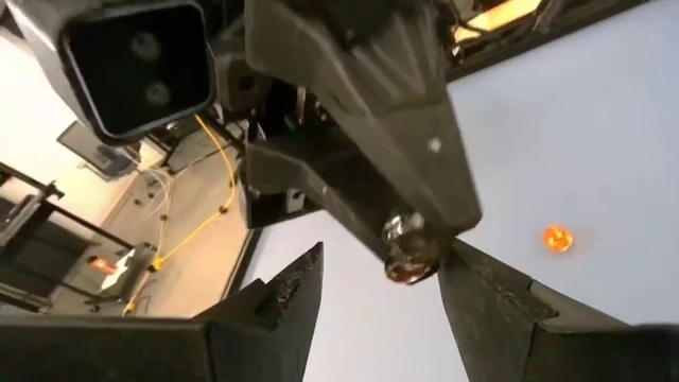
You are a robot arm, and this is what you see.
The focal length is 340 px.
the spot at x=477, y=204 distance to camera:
0.09 m.
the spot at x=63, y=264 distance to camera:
2.84 m.
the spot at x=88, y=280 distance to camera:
2.96 m.
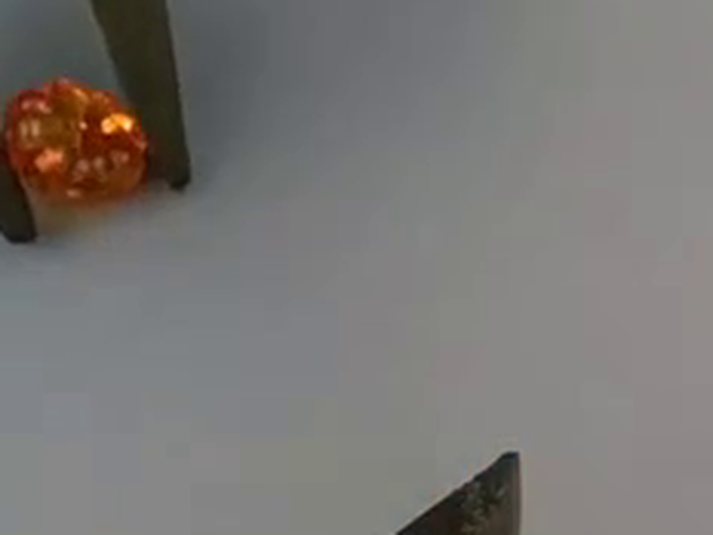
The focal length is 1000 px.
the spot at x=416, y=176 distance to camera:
0.19 m.
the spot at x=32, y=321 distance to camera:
0.19 m.
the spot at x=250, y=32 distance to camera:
0.22 m.
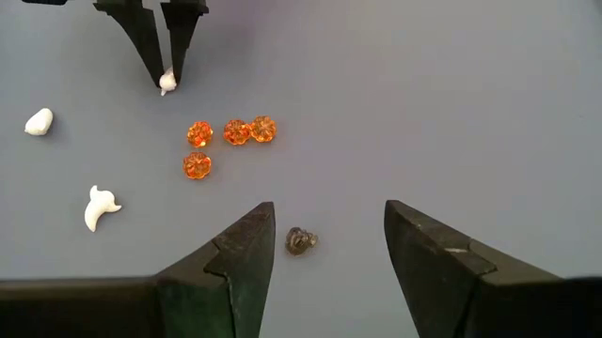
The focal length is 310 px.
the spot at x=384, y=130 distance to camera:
0.28 m.
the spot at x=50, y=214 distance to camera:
0.24 m.
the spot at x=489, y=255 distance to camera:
0.07 m.
